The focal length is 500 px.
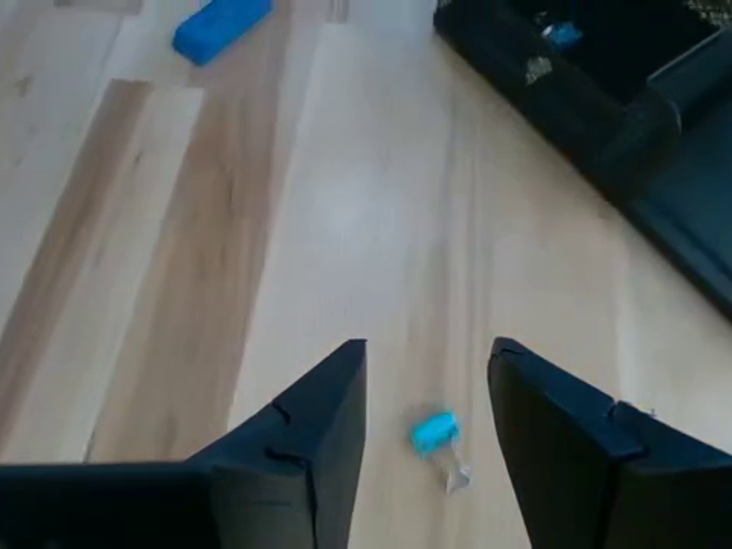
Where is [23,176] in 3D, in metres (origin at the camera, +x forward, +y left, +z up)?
(0.208, 0.139, 0.040)

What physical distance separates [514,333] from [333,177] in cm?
9.4

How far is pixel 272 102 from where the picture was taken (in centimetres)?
22.0

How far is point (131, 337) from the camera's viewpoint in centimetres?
18.1

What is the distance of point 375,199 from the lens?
201 millimetres

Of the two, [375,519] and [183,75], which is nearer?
[375,519]

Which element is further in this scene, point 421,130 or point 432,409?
point 421,130

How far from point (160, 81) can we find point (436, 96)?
0.123m

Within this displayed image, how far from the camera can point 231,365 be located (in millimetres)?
177

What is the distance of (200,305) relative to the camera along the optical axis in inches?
7.30

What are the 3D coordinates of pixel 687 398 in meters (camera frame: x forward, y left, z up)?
(0.168, -0.112, -0.044)

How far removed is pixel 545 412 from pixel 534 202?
13.9cm

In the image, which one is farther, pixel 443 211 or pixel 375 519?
pixel 443 211

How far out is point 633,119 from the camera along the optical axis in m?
0.173

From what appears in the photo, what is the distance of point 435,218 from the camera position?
0.197m

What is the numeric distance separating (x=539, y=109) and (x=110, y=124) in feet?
0.599

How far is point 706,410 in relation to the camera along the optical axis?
167 millimetres
